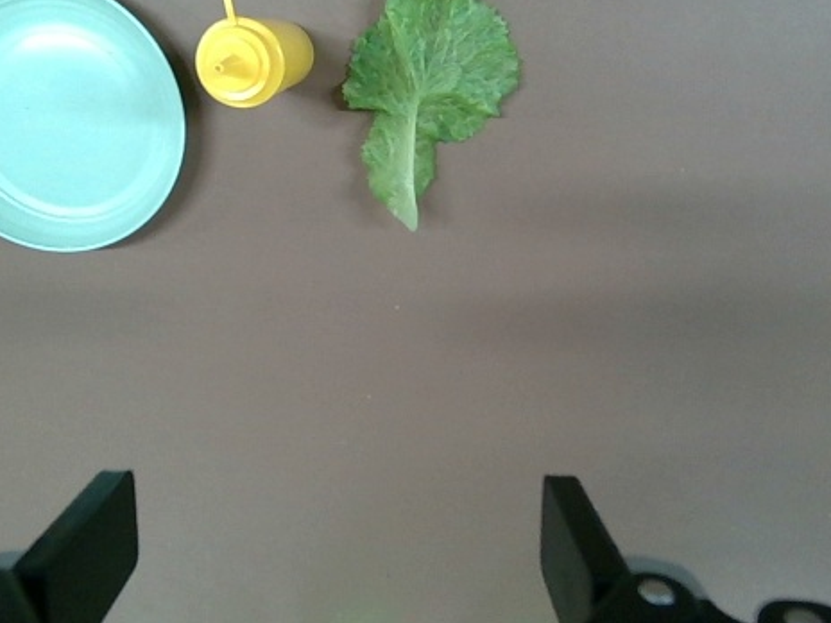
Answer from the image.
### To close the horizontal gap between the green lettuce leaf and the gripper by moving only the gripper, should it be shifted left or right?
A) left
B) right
B

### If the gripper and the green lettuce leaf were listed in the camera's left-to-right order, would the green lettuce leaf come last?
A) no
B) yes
B

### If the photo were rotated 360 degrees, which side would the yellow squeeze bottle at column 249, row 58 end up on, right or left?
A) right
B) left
B

